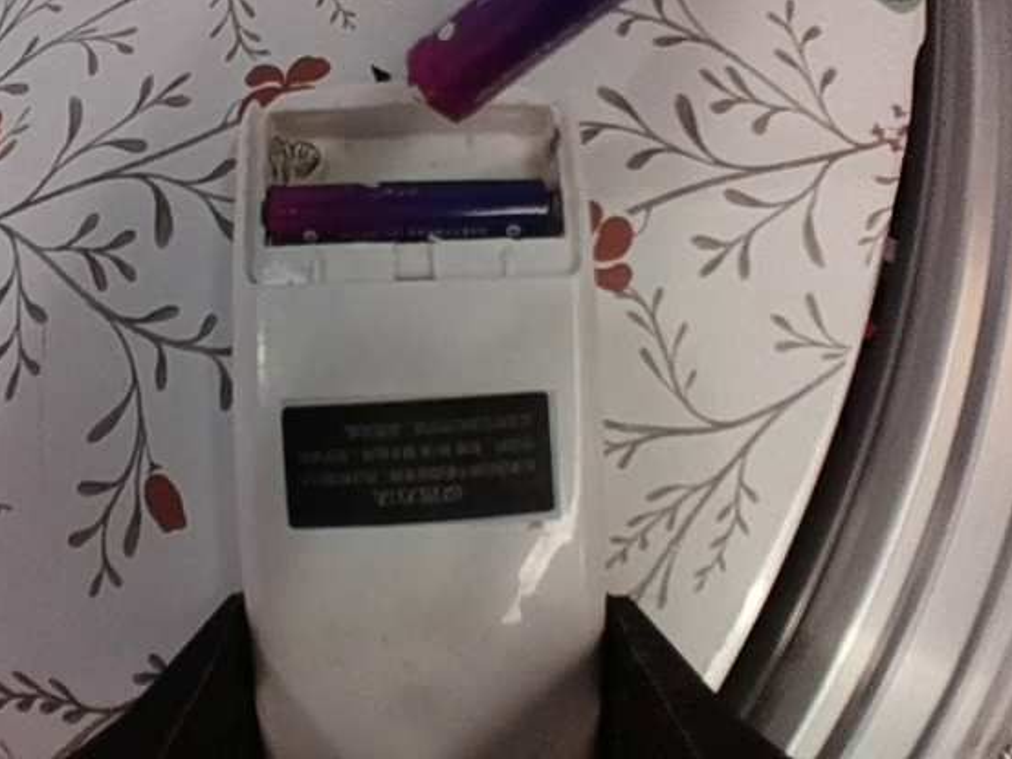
How long is the batteries in reality? Report lengths in millimetres.
Answer: 46 mm.
camera to the batteries distance pls
Report lengths in millimetres.
Answer: 93 mm.
How much distance separates the camera from the remote control? Report lengths in millimetres.
Answer: 84 mm.
